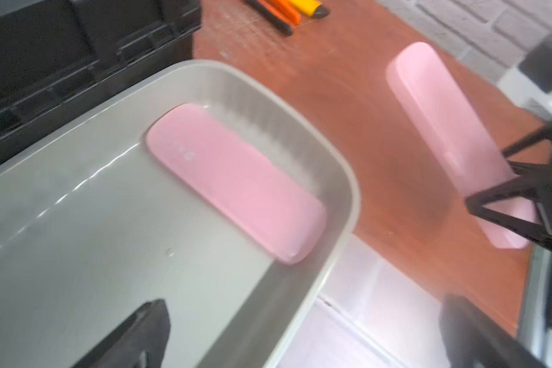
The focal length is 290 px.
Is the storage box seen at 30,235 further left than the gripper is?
yes
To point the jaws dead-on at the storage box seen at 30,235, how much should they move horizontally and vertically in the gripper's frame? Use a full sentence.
To center the storage box seen at 30,235 on the tool axis, the gripper moves 25 cm to the left and 10 cm down.
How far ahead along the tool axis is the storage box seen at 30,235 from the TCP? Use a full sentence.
To be level with the storage box seen at 30,235, the gripper must still advance 14 cm.
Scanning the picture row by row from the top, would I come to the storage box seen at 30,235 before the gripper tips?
Yes.
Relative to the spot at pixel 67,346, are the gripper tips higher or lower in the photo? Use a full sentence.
In the photo, the gripper tips appear higher than the spot at pixel 67,346.
